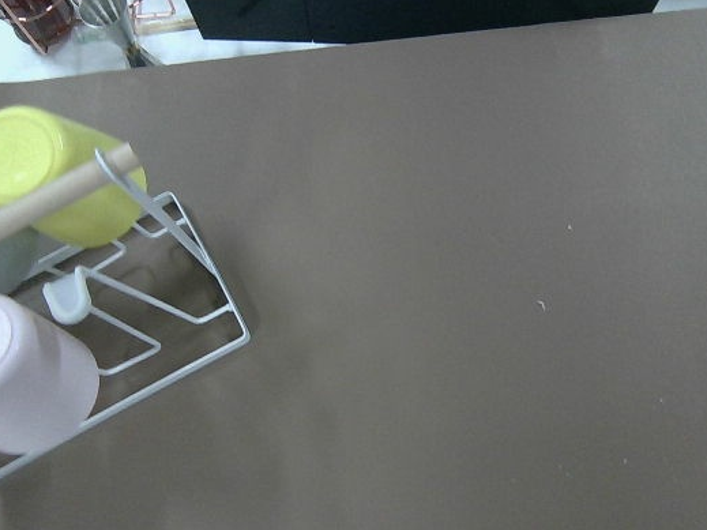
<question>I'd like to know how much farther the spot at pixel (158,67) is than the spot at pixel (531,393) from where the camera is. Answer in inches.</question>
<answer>3.7</answer>
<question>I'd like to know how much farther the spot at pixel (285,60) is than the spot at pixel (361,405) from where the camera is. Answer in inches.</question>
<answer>3.3</answer>
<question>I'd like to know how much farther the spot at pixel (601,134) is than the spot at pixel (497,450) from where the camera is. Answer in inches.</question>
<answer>2.5</answer>
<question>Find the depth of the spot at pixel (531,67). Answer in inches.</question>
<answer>19.9</answer>
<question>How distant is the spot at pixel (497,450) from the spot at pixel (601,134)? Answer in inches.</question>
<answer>9.9</answer>
